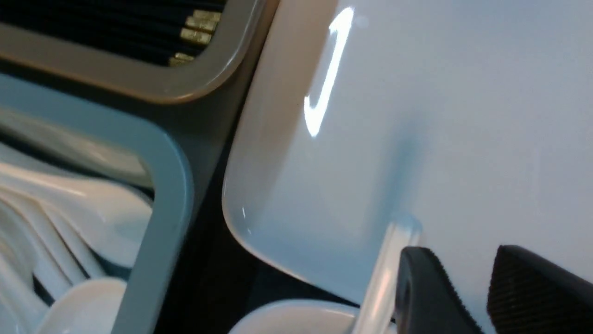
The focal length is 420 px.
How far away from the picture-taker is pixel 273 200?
0.23m

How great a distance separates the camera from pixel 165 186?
15.9 centimetres

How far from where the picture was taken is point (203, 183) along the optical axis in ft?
0.77

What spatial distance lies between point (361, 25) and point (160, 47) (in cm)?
12.1

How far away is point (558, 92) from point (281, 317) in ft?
0.62

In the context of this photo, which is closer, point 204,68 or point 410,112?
point 204,68

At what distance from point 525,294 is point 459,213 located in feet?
0.43

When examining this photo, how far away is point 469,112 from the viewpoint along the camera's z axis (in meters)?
0.23

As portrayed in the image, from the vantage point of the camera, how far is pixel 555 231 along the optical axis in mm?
214

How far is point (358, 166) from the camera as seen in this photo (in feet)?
0.76

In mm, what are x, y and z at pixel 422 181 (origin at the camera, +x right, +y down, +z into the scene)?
(67, 5, 227)

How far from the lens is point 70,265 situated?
22.2 cm

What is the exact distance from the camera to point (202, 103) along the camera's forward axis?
0.24m

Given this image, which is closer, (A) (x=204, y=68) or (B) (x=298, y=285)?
(A) (x=204, y=68)

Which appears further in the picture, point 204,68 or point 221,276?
point 221,276

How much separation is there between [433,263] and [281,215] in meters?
0.14

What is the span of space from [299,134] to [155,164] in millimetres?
99

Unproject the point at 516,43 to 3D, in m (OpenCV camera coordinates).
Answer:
(0.121, -0.071, 0.232)

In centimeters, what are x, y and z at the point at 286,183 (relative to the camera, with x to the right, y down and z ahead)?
(-0.6, 0.7, 23.6)

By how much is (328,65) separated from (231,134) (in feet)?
0.23

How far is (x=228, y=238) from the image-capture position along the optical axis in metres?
0.24
